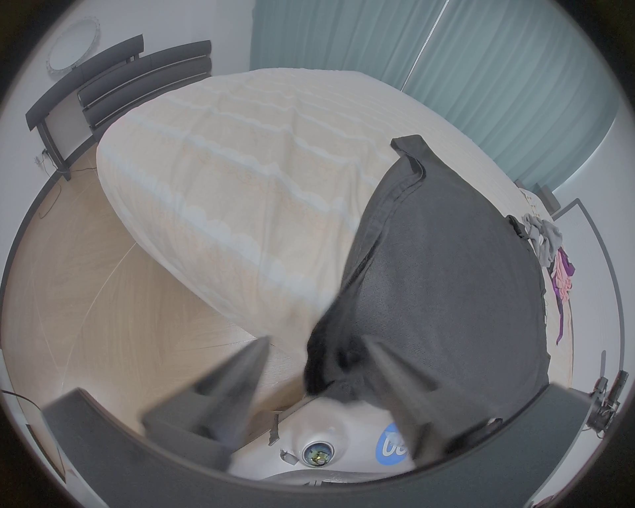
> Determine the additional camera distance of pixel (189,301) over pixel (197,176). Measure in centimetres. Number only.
30.7
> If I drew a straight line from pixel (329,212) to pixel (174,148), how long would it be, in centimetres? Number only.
19.5
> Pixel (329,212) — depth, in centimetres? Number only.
15.1
